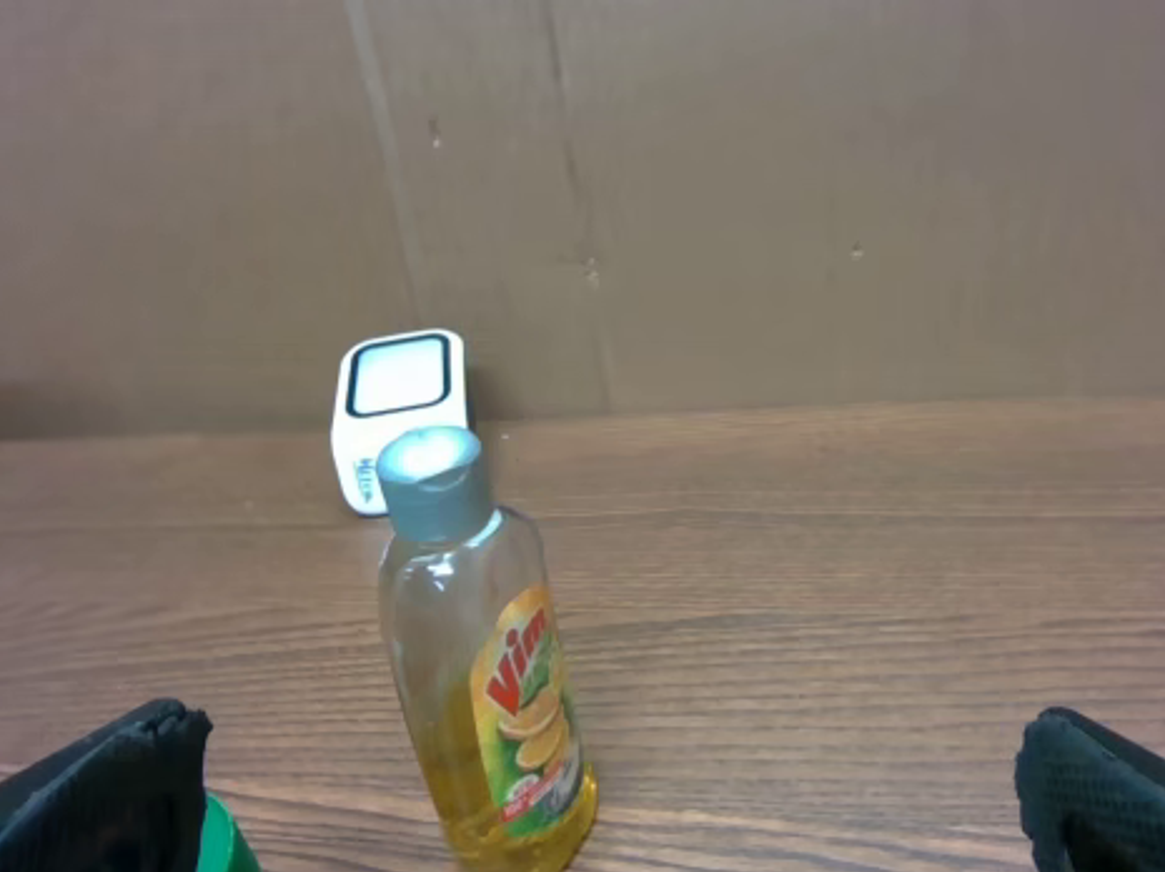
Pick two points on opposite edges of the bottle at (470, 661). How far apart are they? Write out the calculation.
Physical span ≈ 5.2 cm
Edge pixels: (395, 678), (559, 641)
Span in pixels = √((559 − 395)² + (678 − 641)²) = 168 px
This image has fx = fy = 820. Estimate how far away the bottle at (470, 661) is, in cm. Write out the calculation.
Distance from the camera = focal length × physical span / span in pixels = 820 × 5.2 / 168 = 25.4 cm
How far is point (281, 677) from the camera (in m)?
0.408
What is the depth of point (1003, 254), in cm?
54.6
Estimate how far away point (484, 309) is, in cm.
64.5
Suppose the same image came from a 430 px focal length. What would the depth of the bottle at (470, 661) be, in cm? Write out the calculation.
Distance from the camera = focal length × physical span / span in pixels = 430 × 5.2 / 168 = 13.3 cm
